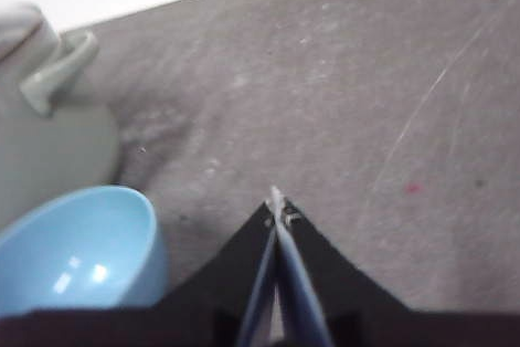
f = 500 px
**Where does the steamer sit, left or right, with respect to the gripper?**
Left

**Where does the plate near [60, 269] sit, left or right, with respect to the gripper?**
Left

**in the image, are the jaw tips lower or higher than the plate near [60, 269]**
Higher

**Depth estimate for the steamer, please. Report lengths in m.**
0.303 metres

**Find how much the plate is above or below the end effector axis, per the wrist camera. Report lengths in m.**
Down 0.128 metres

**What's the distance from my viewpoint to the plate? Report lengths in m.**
0.310 metres

